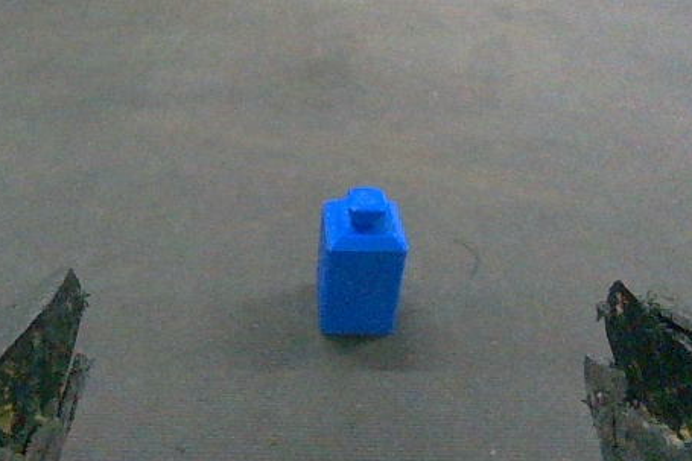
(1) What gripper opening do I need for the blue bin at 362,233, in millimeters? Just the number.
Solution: 50
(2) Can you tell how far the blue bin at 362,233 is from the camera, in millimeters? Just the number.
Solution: 350
